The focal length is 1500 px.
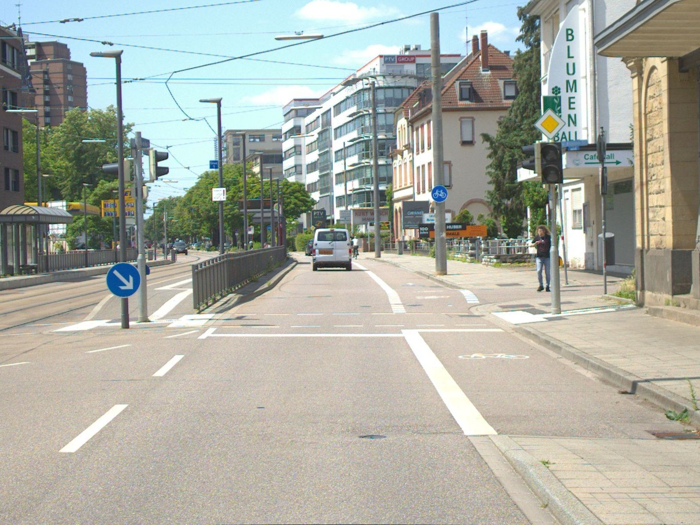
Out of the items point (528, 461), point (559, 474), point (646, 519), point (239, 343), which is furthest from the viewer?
point (239, 343)

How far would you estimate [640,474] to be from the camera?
31.4 feet

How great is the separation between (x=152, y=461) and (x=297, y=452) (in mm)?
1146

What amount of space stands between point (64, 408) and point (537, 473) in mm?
5699

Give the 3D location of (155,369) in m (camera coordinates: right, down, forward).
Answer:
(-2.35, 1.28, 18.07)

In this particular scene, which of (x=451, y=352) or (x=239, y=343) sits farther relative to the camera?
(x=239, y=343)

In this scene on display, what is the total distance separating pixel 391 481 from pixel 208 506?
1.43 metres

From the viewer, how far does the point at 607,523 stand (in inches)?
302

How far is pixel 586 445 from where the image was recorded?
1137cm

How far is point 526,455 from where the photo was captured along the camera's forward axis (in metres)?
10.5

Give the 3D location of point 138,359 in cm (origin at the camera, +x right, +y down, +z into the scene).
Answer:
(-279, 127, 1974)

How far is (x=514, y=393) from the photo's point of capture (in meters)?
15.5

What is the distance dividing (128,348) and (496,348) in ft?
17.3

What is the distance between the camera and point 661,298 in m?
26.5

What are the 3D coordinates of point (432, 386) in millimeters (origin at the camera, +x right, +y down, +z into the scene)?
(878, 1313, 16003)

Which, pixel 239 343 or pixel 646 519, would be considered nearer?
pixel 646 519

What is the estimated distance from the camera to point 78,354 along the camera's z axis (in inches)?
810

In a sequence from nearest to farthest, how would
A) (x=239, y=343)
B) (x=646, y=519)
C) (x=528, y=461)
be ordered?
(x=646, y=519) → (x=528, y=461) → (x=239, y=343)

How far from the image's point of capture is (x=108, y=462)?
10.2m

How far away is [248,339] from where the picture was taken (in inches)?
913

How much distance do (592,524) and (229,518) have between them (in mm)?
1942

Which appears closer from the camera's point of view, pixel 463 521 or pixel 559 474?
pixel 463 521

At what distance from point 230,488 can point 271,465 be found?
3.20 ft
